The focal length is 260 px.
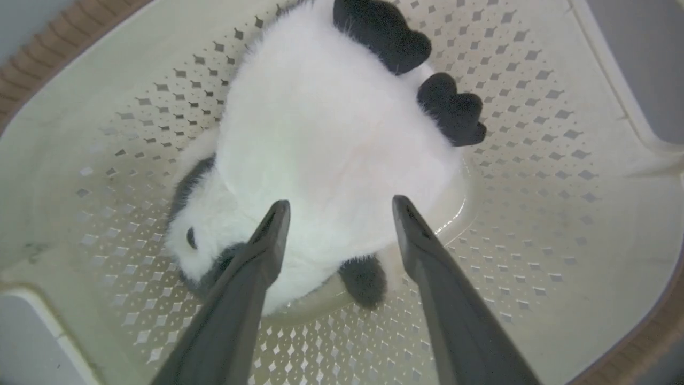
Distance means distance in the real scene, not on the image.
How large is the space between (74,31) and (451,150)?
7.27 inches

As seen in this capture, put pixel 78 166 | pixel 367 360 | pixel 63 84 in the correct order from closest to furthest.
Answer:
pixel 63 84 < pixel 78 166 < pixel 367 360

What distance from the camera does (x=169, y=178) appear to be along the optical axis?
199 mm

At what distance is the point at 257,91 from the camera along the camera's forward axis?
0.136 m

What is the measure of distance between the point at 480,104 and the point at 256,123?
12.1 centimetres

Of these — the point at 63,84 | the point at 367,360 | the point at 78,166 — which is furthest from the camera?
the point at 367,360

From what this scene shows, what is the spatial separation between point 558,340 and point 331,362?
0.138m

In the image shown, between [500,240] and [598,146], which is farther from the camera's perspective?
[500,240]

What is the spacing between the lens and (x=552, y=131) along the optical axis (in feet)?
0.521

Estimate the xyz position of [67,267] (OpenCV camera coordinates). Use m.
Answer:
(-0.135, 0.040, 0.124)

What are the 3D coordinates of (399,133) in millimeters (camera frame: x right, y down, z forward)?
(32, -27, 134)

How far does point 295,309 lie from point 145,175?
165mm

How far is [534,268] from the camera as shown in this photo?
169mm

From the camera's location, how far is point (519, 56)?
6.08 inches

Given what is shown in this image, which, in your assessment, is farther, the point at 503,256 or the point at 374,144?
the point at 503,256

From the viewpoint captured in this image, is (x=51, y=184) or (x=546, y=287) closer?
(x=51, y=184)

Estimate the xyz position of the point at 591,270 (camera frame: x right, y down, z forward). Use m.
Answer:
(0.142, 0.047, 0.139)

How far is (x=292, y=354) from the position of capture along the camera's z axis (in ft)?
0.640

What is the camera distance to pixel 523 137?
0.594 ft

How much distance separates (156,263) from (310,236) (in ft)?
0.370

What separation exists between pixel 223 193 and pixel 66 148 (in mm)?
78

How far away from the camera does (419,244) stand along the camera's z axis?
7.9 centimetres

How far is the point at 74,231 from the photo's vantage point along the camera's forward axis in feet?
0.432
